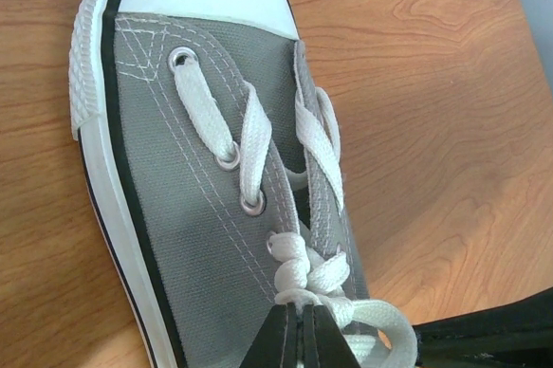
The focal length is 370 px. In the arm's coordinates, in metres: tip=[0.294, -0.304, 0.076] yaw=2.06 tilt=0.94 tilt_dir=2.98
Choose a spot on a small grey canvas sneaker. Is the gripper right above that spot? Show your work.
Small grey canvas sneaker: pixel (188, 249)
Spot straight below the gripper: (238, 321)
Offset right in the image ≈ -0.017 m
Offset up in the image ≈ 0.021 m
Image right, in the arm's axes = (cos(yaw), sin(yaw)) = (cos(2.06), sin(2.06)) = (-0.470, 0.883)
Image up, in the arm's axes = (-sin(yaw), cos(yaw)) = (-0.883, -0.470)
Move = offset right × image right + offset up × image up = -0.017 × (-0.470, 0.883) + 0.021 × (-0.883, -0.470) = (-0.011, -0.025) m
New position = tip + move = (0.294, -0.304) + (-0.011, -0.025) = (0.283, -0.329) m
Distance to move = √((-0.011)² + (-0.025)²) = 0.027 m
Lined up (within 0.02 m)? 0.027 ≥ 0.02, so no
